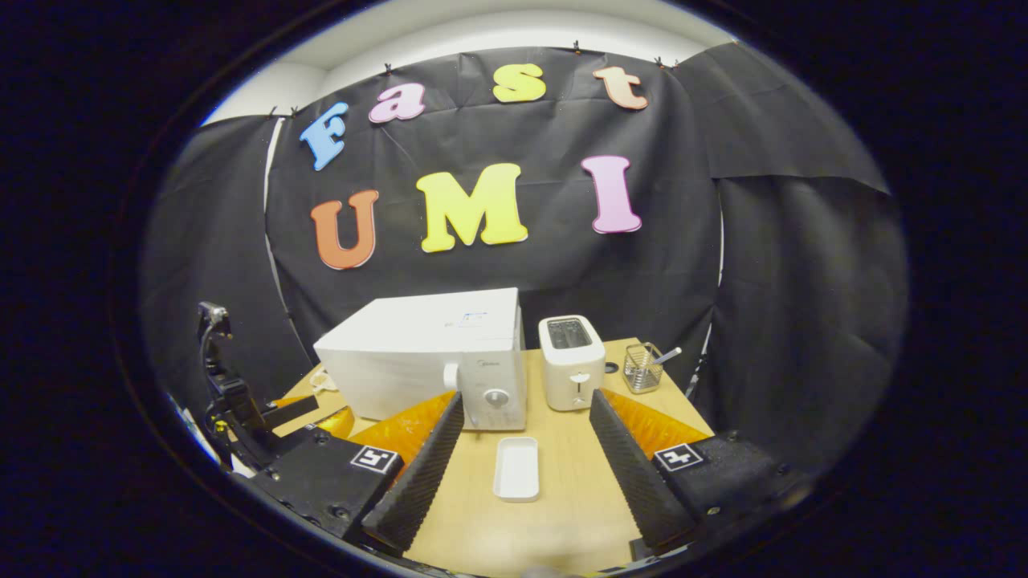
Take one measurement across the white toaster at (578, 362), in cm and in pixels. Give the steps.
Physical size ≈ 12.2 cm
Edge pixels: (543, 366), (605, 359)
Apparent size = √((605 − 543)² + (366 − 359)²) = 62 px
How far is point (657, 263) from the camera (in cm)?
81.8
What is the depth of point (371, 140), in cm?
68.7
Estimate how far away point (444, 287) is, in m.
0.873
